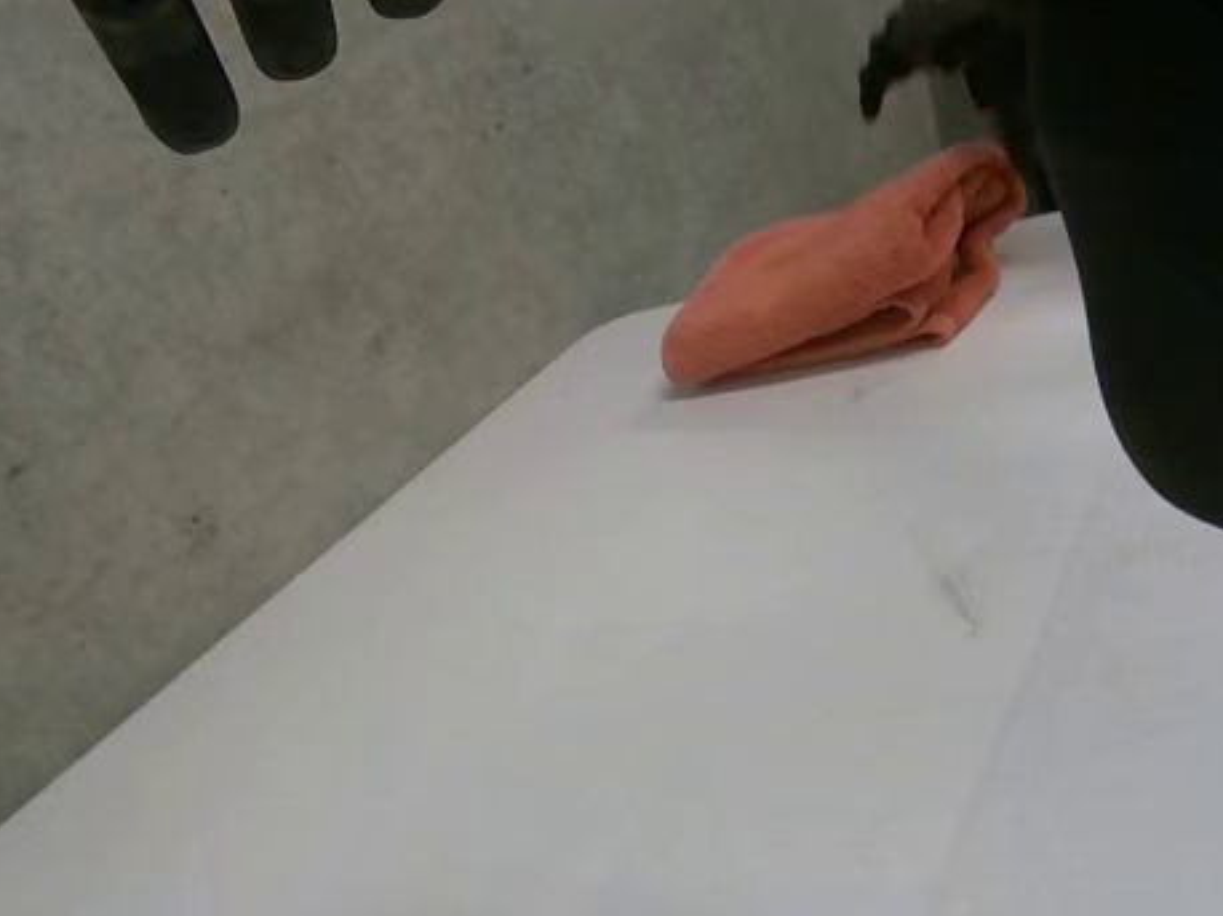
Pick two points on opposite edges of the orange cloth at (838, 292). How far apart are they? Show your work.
Actual size ≈ 24.6 cm
Edges: (662, 368), (1021, 215)
Size in the image = √((1021 - 662)² + (368 - 215)²) = 390 px
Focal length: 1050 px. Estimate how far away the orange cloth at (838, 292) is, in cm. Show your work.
Distance = focal length × actual size / size in the image = 1050 × 24.6 / 390 = 66.2 cm
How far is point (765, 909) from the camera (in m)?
0.30
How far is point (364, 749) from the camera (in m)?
0.48
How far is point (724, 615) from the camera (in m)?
0.45
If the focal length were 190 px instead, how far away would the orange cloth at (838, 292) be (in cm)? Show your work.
Distance = focal length × actual size / size in the image = 190 × 24.6 / 390 = 12.0 cm
